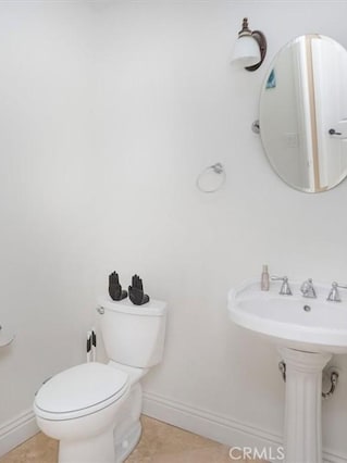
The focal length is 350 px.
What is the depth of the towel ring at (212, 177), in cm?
182.7
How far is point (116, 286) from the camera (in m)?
1.931
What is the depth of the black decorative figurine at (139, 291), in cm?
188.6
